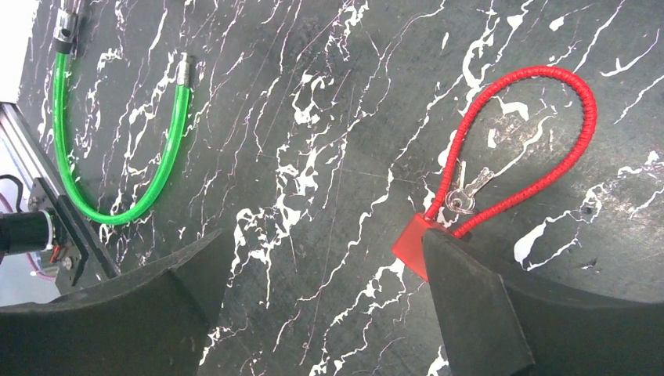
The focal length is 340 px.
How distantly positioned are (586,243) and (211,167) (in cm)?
30.3

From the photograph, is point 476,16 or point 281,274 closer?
point 476,16

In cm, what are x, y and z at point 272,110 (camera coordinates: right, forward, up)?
(-5.1, 29.0, 6.9)

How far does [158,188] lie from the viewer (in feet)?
1.220

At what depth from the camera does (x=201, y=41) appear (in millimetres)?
336

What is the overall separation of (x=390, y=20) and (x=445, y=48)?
4.5cm

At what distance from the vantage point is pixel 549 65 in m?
0.185

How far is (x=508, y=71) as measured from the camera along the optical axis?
19.6 centimetres

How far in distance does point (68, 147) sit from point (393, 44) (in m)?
0.518

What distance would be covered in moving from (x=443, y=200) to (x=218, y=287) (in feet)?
0.466

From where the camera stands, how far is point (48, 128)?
540 millimetres

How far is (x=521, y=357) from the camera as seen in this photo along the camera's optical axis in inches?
2.84

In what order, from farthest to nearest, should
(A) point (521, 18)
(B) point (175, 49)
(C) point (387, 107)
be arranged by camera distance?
(B) point (175, 49) > (C) point (387, 107) > (A) point (521, 18)

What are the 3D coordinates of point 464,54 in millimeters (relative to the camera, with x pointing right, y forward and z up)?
(81, 208, 84)

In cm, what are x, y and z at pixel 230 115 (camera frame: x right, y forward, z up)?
(-9.6, 31.8, 7.1)

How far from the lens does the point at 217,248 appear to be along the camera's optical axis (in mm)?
129

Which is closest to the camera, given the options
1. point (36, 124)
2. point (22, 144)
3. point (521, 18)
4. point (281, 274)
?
point (521, 18)

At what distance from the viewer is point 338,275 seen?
26.2 centimetres

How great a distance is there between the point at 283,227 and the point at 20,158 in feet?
2.058

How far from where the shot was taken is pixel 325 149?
264mm

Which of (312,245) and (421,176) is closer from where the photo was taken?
(421,176)

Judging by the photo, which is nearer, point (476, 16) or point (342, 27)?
point (476, 16)

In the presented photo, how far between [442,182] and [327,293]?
0.127 m
